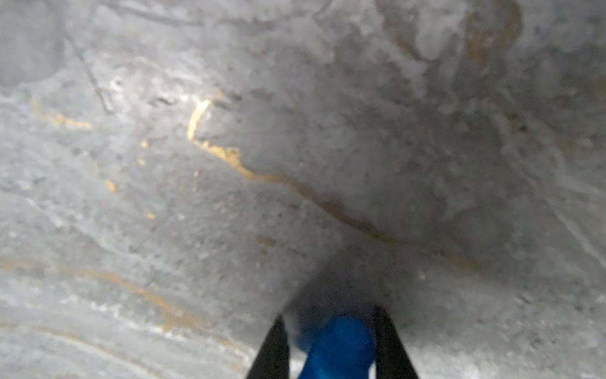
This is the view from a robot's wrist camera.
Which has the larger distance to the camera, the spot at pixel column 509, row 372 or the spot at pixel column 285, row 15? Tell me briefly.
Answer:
The spot at pixel column 509, row 372, I'd say.
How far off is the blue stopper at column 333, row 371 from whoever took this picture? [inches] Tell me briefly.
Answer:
Somewhere near 3.5 in.
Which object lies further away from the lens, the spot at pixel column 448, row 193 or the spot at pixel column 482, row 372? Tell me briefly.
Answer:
It would be the spot at pixel column 482, row 372.
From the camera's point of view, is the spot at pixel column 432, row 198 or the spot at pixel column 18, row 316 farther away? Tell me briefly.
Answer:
I'd go with the spot at pixel column 18, row 316.
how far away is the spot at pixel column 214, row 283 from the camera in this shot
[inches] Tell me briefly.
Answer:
I'd estimate 3.7 in.
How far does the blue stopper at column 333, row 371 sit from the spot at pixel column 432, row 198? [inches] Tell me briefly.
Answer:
1.7 in or so.
